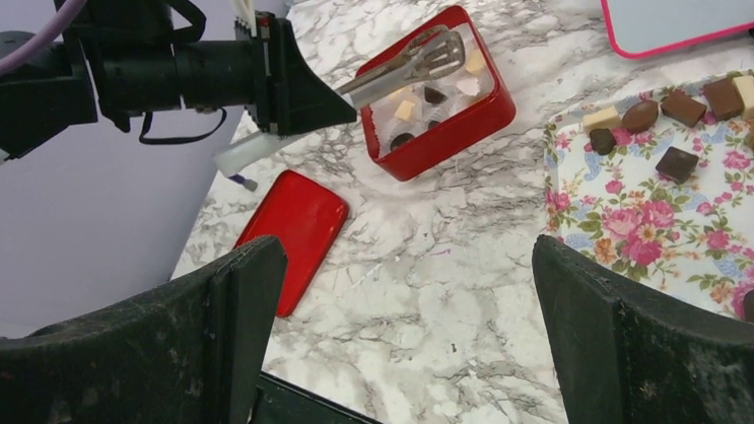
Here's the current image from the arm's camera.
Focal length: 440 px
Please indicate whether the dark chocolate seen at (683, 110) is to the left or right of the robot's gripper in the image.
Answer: right
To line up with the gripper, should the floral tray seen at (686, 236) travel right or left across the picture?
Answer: left
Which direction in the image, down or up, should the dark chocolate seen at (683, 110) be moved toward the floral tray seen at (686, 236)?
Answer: down
